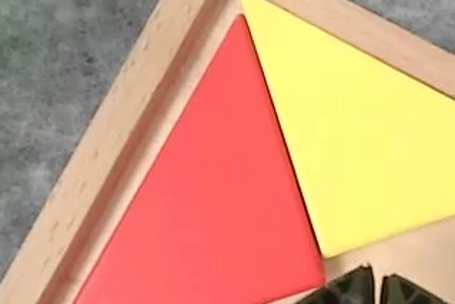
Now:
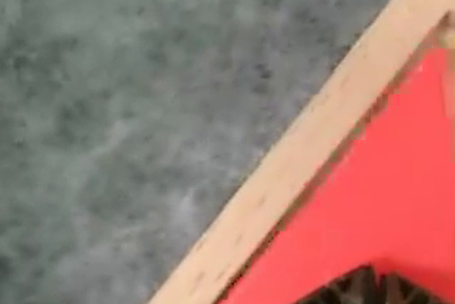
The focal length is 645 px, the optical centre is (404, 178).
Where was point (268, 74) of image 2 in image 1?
[93, 59]
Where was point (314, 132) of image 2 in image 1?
[131, 90]
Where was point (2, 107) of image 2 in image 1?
out of view
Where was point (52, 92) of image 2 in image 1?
out of view
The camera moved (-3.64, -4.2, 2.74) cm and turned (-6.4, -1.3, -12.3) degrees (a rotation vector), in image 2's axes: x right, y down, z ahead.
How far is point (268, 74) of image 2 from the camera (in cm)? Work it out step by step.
Match in image 1: (93, 59)
Lens distortion: small
With the camera's turn undone = (93, 59) rotated by (6.4, 1.3, 12.3) degrees = (142, -80)
Shift in y = -80 - 74 = -154 px
Pixels from centre = -80 - 178 = -258 px
Depth = (focal length × move down - pixels from centre × move ahead) / shift = (645 × (-4.2) - (-258) × 2.74) / (-154) = (-2709 - (-706.92)) / (-154) = -2002.08 / (-154) = 13.0 cm
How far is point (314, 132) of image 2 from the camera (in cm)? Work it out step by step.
Match in image 1: (131, 90)
Lens distortion: small
With the camera's turn undone = (131, 90) rotated by (6.4, 1.3, 12.3) degrees = (174, -39)
Shift in y = -39 - 132 = -171 px
Pixels from centre = -39 - 178 = -217 px
Depth = (focal length × move down - pixels from centre × move ahead) / shift = (645 × (-4.2) - (-217) × 2.74) / (-171) = (-2709 - (-594.58)) / (-171) = -2114.42 / (-171) = 12.4 cm
